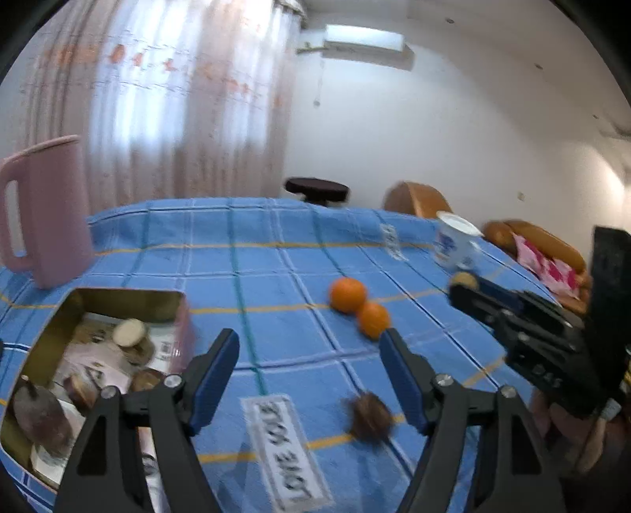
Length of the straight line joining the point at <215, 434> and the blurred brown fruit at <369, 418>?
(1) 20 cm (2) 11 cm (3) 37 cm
(2)
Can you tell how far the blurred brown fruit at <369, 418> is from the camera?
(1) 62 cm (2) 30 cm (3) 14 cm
(3)
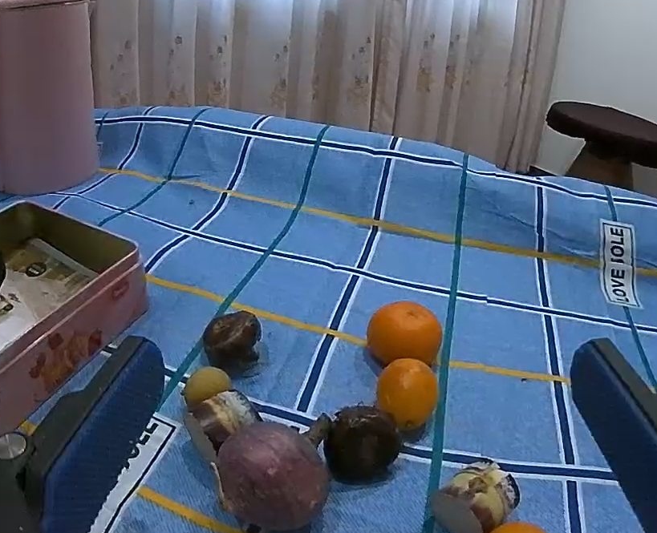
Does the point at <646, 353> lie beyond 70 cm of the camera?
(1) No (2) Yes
(1)
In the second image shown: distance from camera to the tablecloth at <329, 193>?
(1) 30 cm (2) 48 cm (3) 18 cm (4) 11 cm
(2)
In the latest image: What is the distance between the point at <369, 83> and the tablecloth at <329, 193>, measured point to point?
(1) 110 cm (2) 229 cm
(1)
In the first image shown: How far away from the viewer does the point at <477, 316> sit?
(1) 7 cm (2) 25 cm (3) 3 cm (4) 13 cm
(4)
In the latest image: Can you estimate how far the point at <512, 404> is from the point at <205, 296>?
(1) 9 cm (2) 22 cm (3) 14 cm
(2)
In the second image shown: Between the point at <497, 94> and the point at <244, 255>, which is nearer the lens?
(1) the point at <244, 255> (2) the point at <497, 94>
(1)
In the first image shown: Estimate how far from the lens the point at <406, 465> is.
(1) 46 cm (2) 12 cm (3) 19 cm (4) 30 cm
(2)
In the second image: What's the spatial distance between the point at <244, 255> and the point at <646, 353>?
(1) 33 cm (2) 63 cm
(1)
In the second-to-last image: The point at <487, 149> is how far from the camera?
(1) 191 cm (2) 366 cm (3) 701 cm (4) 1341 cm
(1)
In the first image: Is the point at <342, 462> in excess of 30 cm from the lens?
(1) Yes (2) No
(2)
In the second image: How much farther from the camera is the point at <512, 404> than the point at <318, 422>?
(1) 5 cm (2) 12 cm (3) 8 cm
(1)
